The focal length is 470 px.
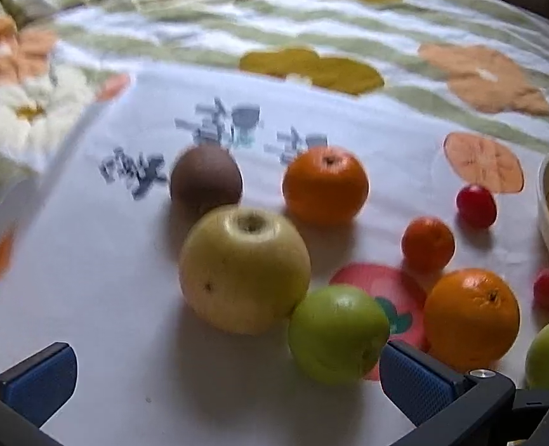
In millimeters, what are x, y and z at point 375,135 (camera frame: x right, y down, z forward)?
(90, -77, 407)

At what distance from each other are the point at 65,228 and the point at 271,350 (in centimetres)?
16.5

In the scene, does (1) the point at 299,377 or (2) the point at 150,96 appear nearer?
(1) the point at 299,377

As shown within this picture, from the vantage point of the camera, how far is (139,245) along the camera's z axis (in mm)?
306

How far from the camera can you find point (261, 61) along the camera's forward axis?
82.5cm

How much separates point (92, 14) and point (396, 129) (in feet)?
2.691

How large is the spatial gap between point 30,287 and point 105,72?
62.3cm

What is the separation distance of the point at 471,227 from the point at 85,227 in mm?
286

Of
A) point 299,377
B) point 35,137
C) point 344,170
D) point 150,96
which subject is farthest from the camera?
point 35,137

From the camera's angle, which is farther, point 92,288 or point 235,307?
point 92,288

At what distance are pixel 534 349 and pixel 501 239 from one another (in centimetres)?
11.3

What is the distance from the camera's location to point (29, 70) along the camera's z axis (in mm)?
783

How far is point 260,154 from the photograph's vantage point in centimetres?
37.5

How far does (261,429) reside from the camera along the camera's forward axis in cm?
23.4

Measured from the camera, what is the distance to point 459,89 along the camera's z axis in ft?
2.685

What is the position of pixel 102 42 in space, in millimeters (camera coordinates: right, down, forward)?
(-338, -367, 860)

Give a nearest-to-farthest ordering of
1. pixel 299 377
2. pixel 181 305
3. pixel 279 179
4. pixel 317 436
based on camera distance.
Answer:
pixel 317 436 < pixel 299 377 < pixel 181 305 < pixel 279 179

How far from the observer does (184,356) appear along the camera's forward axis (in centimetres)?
25.7

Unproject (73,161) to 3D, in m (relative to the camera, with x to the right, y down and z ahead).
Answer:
(-0.158, -0.050, 0.349)

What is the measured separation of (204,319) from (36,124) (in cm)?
56.7

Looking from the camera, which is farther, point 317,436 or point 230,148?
point 230,148

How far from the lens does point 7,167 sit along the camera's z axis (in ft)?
1.943

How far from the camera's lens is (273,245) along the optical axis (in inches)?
9.58
